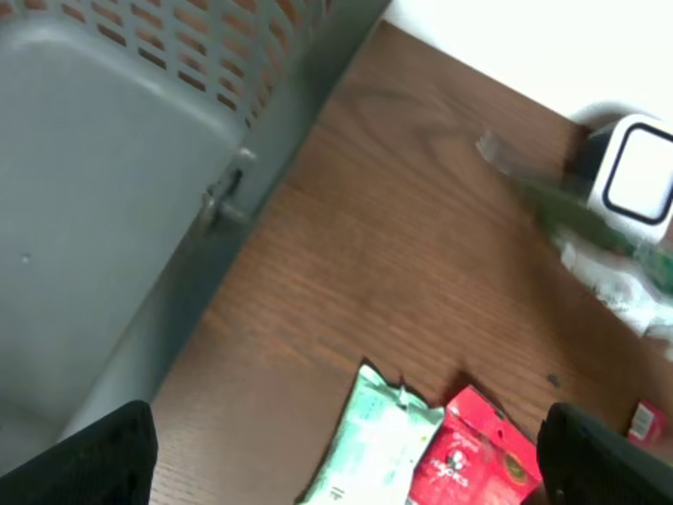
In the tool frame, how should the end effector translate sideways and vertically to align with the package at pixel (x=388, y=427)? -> right 1.5 in, down 9.0 in
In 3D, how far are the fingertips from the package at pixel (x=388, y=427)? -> 12.7 in
